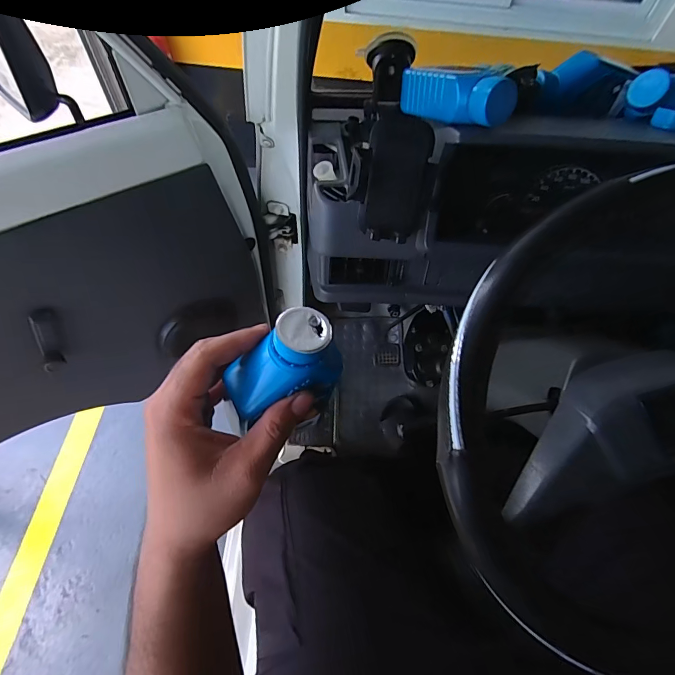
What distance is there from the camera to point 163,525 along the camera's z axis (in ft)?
0.741

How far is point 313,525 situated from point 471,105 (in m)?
0.472

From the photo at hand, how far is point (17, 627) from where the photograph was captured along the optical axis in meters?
1.311

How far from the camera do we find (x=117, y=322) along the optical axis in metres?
0.759

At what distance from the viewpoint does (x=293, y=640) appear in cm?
39.0

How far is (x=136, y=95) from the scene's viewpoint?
1.500 feet

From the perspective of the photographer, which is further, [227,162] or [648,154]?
[227,162]

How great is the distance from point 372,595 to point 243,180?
615 millimetres

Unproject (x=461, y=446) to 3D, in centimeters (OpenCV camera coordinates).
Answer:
(8.9, 7.8, 27.4)

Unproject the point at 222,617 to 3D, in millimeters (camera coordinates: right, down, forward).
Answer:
(-85, 206, 281)

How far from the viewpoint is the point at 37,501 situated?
1519 mm

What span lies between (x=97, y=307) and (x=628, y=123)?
2.846 ft

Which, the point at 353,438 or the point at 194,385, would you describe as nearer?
the point at 194,385

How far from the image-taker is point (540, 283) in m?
0.630

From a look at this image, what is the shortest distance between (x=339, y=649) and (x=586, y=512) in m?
0.280

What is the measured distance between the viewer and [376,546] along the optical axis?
0.447 meters

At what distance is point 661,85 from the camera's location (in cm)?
41.2

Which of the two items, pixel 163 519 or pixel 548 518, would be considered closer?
pixel 163 519

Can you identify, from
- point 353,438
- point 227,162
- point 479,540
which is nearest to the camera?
point 479,540

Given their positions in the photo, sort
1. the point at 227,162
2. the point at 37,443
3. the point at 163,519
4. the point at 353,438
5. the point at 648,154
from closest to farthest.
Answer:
the point at 163,519
the point at 648,154
the point at 227,162
the point at 353,438
the point at 37,443

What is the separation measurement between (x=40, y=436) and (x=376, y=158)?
6.043ft

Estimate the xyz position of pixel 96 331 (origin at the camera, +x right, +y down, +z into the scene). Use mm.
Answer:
(-459, -11, 727)

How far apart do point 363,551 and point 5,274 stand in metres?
0.654
